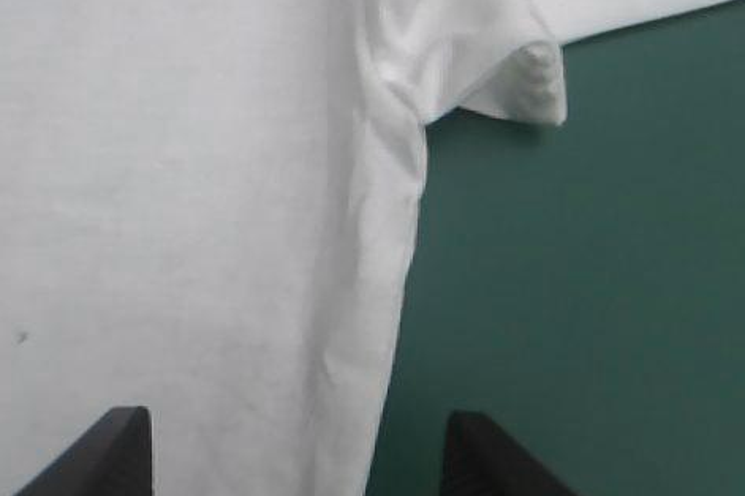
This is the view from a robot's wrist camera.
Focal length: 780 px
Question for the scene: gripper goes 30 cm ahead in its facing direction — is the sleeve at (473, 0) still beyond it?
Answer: no
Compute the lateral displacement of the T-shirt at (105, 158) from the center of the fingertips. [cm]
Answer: left: 5.2
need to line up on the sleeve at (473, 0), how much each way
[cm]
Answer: right: 5.0, up: 6.4
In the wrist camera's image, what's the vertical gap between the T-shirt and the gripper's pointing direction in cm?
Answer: up: 2.3
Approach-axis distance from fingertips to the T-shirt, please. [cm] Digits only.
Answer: 11.0
